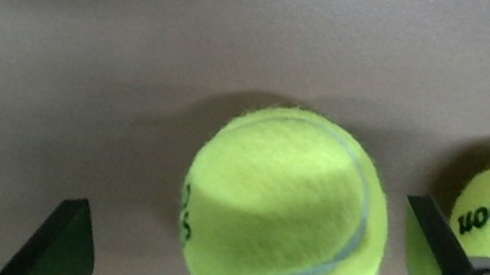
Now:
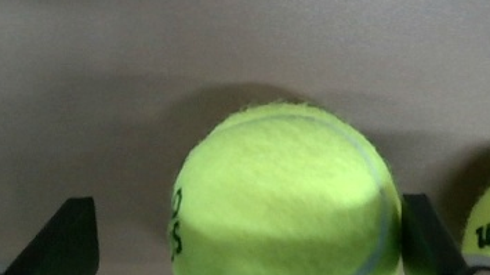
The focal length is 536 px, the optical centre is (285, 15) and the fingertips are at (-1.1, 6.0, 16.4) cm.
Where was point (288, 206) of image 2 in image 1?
[280, 194]
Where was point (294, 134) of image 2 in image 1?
[285, 133]
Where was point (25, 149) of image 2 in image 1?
[46, 151]
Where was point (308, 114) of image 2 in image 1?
[300, 116]
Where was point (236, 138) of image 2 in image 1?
[236, 138]
